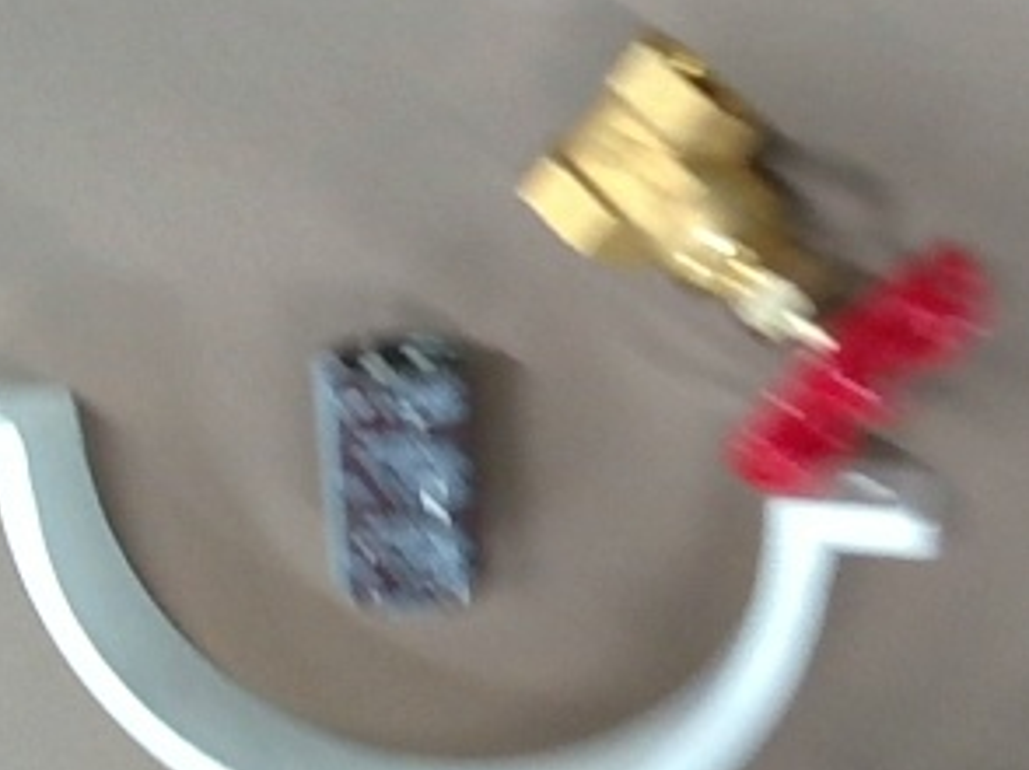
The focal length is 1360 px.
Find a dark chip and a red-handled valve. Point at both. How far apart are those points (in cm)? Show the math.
Dark chip: pixel (400, 474), depth ≈ 24.8 cm
Red-handled valve: pixel (740, 267), depth ≈ 22.4 cm
Offset across the image ≈ 7.0 cm
Depth offset = 24.8 − 22.4 = 2.4 cm
Straight-line distance = √(offset across the image² + depth offset²) = √(7.0² + 2.4²) = 7.4 cm
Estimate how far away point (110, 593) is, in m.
0.286
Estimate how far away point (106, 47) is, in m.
0.251
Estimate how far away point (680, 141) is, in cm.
22.0
